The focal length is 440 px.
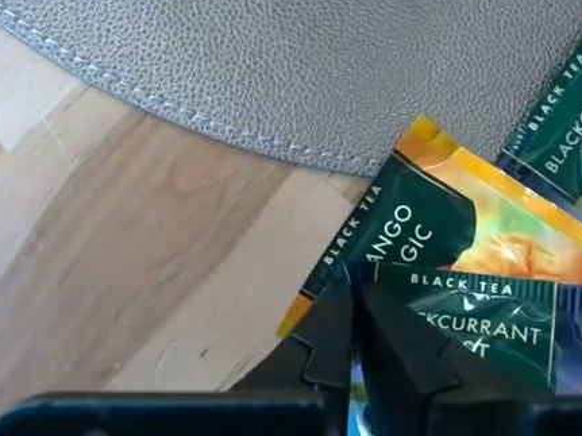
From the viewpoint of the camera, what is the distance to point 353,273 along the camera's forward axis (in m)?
0.103

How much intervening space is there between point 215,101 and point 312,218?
0.037 meters

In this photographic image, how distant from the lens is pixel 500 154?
0.354 feet

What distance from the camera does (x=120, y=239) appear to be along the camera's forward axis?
4.22 inches

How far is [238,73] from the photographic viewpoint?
11.0 cm

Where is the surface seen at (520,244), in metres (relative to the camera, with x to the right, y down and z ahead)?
(0.056, 0.007, 0.102)

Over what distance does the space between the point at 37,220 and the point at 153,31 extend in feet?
0.176

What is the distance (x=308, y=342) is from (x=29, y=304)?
7.3 centimetres

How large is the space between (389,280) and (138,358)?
62mm

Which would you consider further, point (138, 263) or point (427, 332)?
point (138, 263)

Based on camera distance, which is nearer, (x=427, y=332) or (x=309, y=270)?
(x=427, y=332)

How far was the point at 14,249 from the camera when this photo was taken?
0.351 feet

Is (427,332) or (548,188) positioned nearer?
(427,332)

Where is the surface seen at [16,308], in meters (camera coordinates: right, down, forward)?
(-0.064, 0.021, 0.106)

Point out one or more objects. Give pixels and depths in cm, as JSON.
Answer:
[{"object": "blackcurrant sachet", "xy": [520, 335], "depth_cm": 9.8}, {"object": "grey mat", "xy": [291, 65], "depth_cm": 11.0}, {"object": "mango sachet", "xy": [478, 246], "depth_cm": 10.3}]

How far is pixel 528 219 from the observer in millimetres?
103

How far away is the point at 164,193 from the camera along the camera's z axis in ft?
0.355

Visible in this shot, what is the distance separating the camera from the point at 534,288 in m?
0.099
